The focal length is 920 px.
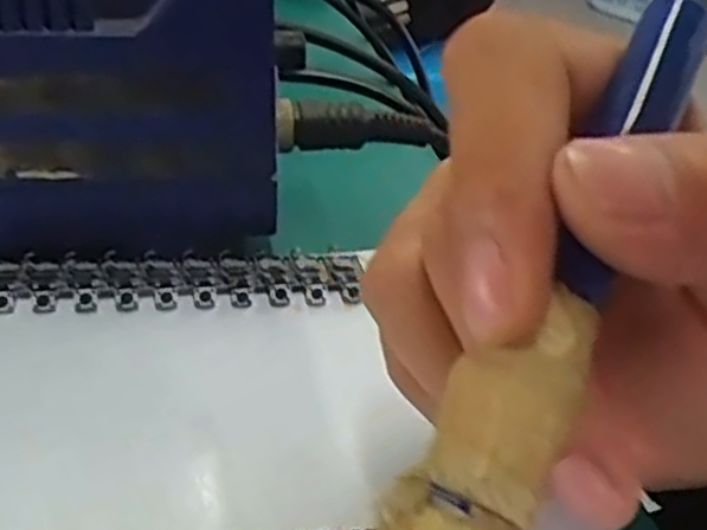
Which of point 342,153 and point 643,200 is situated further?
point 342,153

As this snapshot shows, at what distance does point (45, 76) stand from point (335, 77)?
16.4cm

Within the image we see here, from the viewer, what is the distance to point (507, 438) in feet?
0.428

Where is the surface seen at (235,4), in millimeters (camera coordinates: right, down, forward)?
(-31, -69, 242)

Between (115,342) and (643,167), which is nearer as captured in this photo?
(643,167)

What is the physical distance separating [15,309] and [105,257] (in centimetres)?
3.0

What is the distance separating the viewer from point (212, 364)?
263mm

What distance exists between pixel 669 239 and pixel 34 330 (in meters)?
0.185

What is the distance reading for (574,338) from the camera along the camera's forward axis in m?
0.136

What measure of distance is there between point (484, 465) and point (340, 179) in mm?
191

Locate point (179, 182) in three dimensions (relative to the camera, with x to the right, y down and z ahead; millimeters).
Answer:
(-50, -24, 268)

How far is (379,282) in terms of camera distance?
168 mm

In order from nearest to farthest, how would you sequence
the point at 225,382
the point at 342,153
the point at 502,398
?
the point at 502,398 → the point at 225,382 → the point at 342,153

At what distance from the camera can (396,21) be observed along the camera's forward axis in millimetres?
605

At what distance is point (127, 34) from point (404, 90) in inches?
8.50

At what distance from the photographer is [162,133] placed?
25.9 centimetres

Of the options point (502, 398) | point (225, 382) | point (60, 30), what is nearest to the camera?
point (502, 398)

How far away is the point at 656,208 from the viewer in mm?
134

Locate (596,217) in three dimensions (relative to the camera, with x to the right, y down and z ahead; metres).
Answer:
(0.036, -0.007, 0.133)

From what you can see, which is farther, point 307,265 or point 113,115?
point 307,265

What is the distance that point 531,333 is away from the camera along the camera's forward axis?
0.439 feet

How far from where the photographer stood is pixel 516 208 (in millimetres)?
135

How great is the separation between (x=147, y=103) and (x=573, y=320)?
157 millimetres
